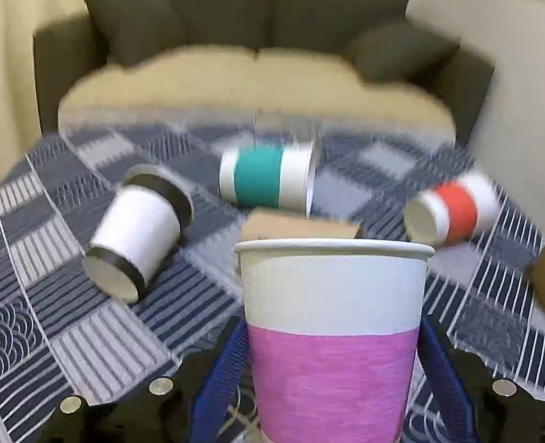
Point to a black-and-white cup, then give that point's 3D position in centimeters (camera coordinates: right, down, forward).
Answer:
(135, 233), at (-10.4, 0.8, 23.5)

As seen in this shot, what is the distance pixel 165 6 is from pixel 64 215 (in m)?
0.97

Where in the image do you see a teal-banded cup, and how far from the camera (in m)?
(269,177), 0.317 m

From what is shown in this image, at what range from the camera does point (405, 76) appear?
2.931 feet

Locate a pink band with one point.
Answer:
(330, 373)

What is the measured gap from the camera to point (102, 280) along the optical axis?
23.7cm

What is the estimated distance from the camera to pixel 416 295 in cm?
9.5

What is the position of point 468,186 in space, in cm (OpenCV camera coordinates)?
(20.9, -4.0, 31.1)

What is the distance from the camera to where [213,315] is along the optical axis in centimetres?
24.7

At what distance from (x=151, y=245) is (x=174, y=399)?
184mm

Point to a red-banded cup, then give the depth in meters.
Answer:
[451,214], 0.296 meters

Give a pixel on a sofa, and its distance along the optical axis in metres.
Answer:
[257,39], 1.152 metres

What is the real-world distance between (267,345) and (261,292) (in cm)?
1.7

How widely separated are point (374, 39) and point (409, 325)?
1.09 meters

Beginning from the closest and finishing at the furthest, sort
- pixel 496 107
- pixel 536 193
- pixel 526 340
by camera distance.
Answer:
pixel 526 340, pixel 536 193, pixel 496 107

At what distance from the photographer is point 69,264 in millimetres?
271

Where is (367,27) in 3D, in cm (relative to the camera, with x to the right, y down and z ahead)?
(32.9, -75.0, 108.1)

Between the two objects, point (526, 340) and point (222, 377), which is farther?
point (526, 340)

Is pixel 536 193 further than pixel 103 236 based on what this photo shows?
Yes

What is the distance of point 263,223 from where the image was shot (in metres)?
0.26

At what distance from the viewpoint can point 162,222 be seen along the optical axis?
0.836 ft

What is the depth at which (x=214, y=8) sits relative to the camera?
1.05 metres
